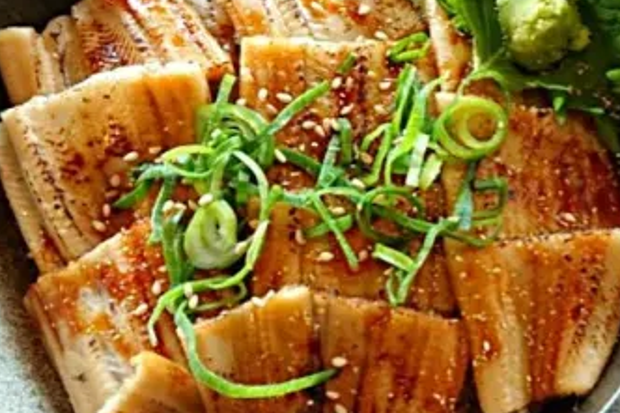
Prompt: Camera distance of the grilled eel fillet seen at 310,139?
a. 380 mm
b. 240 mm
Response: a

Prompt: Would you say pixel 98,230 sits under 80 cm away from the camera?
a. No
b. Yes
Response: b

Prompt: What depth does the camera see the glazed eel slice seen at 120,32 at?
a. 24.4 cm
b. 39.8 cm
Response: b

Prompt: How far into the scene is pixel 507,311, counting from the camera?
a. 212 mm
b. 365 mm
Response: b

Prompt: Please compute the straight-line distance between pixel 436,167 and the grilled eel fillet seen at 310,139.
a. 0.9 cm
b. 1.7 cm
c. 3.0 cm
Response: c

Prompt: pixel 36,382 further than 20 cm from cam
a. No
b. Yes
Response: b

